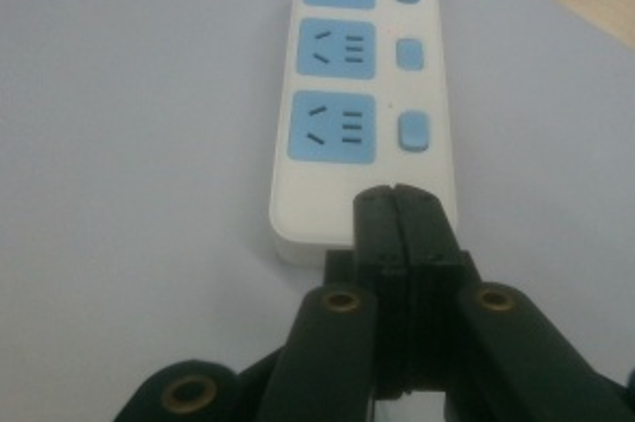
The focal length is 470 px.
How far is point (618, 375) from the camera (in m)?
0.184
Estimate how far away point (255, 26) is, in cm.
25.1
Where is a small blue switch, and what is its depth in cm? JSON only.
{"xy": [412, 119], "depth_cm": 19.4}
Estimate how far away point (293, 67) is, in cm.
20.2
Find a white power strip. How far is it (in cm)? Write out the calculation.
Position in the image: (364, 108)
Edge pixels: (280, 103), (446, 103)
Size in the image = 446 - 280 = 166 px
True size ≈ 7.1 cm
Distance = focal length × true size / size in the image = 470 × 7.1 / 166 = 20.1 cm
